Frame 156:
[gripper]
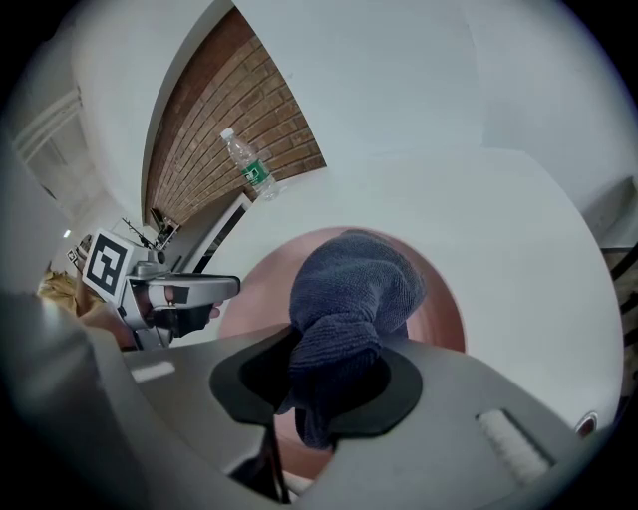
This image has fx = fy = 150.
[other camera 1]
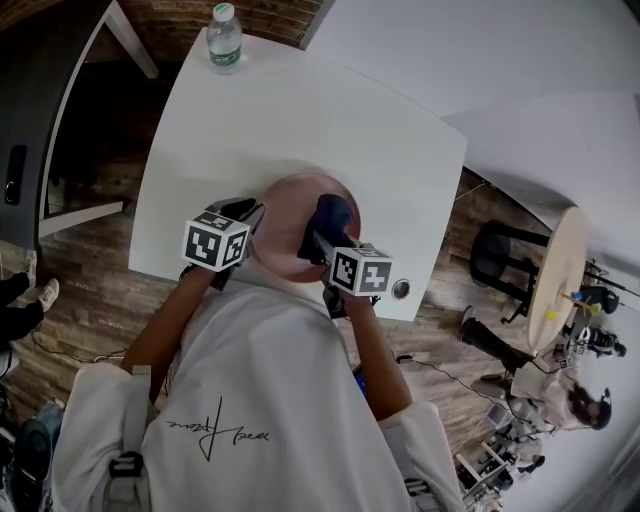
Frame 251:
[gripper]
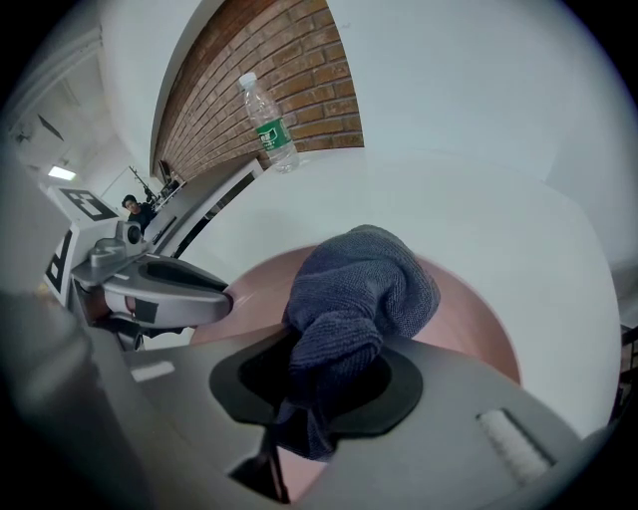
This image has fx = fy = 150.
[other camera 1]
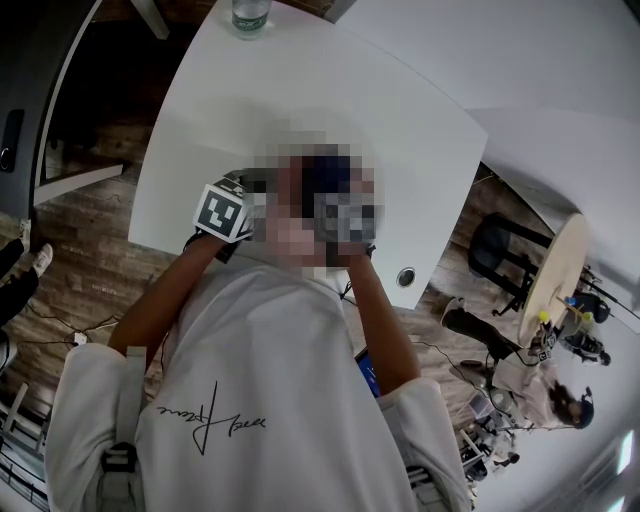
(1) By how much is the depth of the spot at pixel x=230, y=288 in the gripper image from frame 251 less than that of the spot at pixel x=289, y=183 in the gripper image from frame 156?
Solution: 13.0 in
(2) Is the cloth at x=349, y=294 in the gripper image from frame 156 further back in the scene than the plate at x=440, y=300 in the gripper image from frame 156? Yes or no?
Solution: no
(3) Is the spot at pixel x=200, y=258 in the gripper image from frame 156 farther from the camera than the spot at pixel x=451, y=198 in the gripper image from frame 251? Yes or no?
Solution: yes
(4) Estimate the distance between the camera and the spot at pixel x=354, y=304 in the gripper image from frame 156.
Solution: roughly 2.9 in
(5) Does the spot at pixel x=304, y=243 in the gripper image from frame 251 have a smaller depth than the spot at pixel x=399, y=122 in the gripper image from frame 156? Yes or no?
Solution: yes
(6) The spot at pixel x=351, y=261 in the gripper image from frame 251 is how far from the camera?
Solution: roughly 3.7 in
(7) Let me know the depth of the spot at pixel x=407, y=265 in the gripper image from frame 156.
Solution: roughly 3.9 in
